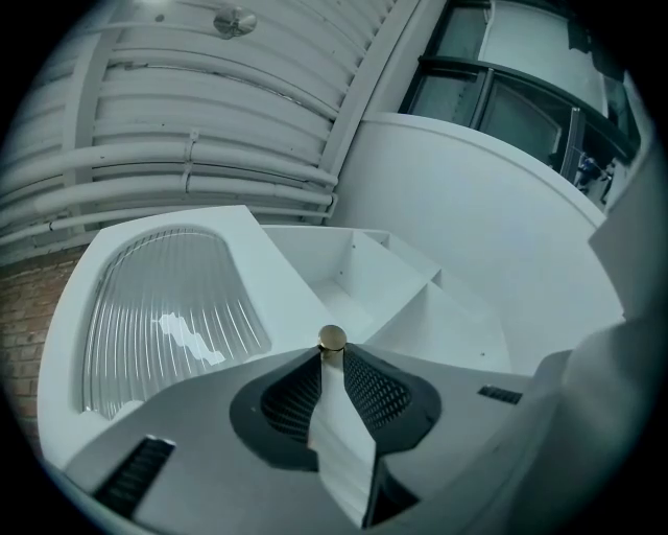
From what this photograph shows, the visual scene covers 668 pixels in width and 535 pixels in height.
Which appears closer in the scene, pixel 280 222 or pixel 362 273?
pixel 362 273

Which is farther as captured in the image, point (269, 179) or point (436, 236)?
point (269, 179)

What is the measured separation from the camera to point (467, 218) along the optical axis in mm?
735

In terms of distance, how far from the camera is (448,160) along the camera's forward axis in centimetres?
73.6

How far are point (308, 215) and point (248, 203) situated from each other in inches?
17.53

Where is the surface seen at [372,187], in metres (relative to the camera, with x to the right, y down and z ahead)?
(0.291, -0.619, 1.134)

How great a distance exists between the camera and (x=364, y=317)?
1.861 feet

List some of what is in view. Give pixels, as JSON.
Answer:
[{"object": "ceiling", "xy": [209, 125]}, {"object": "cabinet door", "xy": [272, 297]}]

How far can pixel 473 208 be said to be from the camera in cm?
70.0

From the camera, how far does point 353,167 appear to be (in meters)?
1.220

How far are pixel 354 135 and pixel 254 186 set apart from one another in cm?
102.7

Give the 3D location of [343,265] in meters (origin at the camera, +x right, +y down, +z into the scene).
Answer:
(0.037, -0.004, 0.626)

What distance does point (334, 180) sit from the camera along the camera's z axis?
3.559 feet

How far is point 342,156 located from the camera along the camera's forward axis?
1.220 meters

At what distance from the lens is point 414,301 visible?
456 millimetres

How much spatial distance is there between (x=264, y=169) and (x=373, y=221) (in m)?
0.828

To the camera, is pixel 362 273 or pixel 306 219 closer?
pixel 362 273

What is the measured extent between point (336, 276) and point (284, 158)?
1134mm
